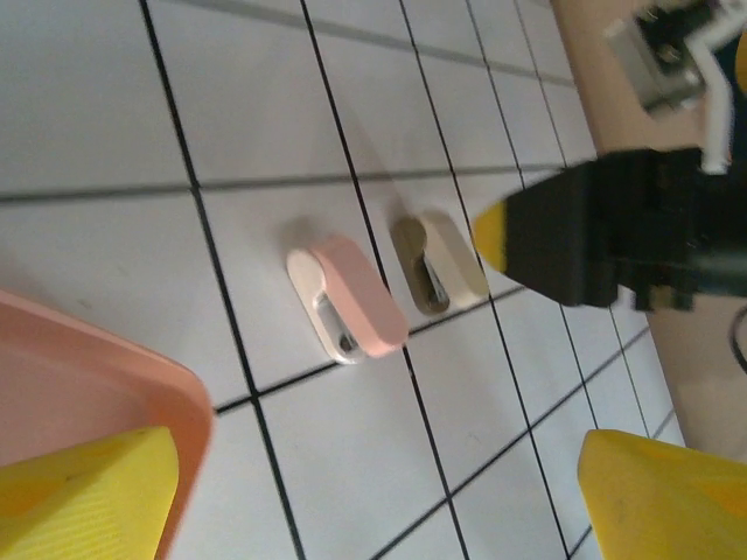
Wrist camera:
> would 10 centimeters of forward travel leave the gripper short of the pink tray at <106, 373>
Reply YES or NO.
NO
